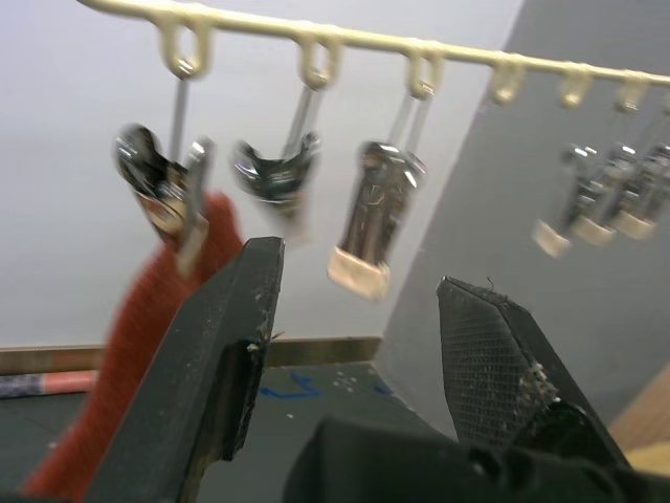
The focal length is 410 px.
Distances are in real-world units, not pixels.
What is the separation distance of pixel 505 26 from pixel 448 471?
0.925 m

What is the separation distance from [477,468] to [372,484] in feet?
0.048

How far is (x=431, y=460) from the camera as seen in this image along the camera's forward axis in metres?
0.053

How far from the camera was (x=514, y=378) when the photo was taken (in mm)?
71

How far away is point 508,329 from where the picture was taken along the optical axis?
0.257 ft

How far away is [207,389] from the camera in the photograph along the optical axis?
0.059 m

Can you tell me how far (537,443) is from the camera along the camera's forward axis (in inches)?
2.57

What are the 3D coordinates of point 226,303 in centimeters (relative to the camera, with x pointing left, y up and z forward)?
(1.9, -0.9, 7.2)

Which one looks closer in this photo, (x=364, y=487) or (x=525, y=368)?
(x=364, y=487)

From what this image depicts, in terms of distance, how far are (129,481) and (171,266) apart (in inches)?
4.30

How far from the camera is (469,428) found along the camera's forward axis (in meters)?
0.080

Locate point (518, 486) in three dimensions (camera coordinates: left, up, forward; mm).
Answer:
(-22, -28, 49)

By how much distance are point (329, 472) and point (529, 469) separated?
0.083 ft

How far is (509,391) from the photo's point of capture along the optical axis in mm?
72

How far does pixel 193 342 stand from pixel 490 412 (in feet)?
0.177

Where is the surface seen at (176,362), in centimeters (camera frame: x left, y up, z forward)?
(2.4, -1.7, 6.3)

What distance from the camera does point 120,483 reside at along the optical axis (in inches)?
1.95

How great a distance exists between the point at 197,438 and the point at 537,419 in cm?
5.2

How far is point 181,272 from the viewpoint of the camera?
153mm
